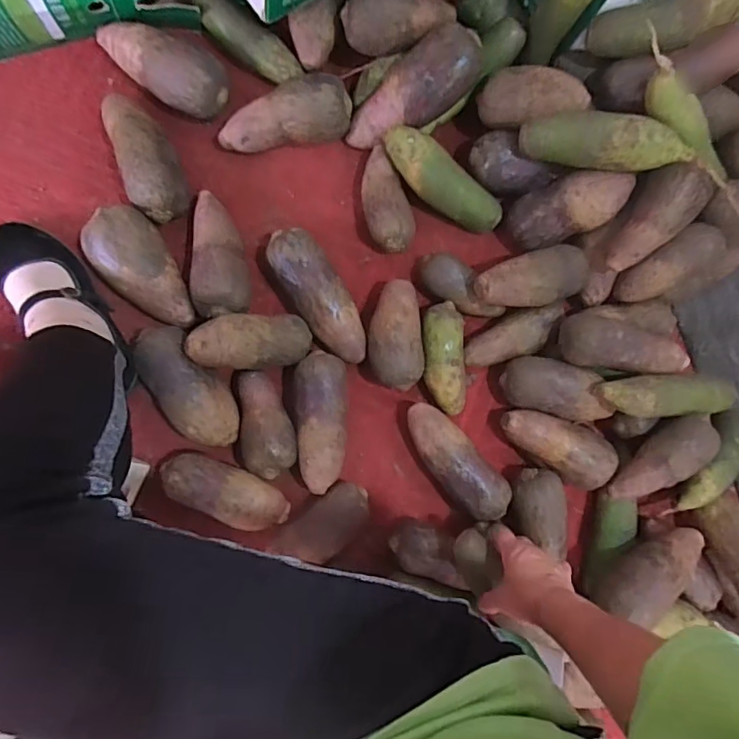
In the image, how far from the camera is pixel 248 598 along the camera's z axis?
0.33 metres

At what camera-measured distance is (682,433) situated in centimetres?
65.3

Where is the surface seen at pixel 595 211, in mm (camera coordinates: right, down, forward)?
(286, -200, 641)

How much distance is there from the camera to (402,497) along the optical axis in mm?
681

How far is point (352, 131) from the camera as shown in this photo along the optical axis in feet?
2.21

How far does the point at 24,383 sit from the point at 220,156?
0.43 meters

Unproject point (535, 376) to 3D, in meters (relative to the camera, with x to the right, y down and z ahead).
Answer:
(0.215, 0.009, 0.656)

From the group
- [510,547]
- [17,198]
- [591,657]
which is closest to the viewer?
[591,657]

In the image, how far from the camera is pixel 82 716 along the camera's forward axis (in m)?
0.28

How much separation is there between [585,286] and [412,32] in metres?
0.40

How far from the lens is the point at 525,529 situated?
65.5 centimetres

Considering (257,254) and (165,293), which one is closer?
(165,293)

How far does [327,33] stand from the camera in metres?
0.67

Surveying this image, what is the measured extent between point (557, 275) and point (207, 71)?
1.626ft

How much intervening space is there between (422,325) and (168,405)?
0.33 m

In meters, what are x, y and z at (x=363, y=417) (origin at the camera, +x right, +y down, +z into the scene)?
(-0.008, 0.065, 0.682)

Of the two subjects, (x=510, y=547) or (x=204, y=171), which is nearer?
(x=510, y=547)

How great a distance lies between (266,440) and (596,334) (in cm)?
42.9

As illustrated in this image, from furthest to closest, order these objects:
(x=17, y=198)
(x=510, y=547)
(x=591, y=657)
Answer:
(x=17, y=198)
(x=510, y=547)
(x=591, y=657)

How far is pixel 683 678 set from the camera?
0.843 ft

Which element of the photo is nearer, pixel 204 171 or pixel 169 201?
pixel 169 201

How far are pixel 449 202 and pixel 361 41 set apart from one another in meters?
0.22

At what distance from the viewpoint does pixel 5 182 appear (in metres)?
0.62
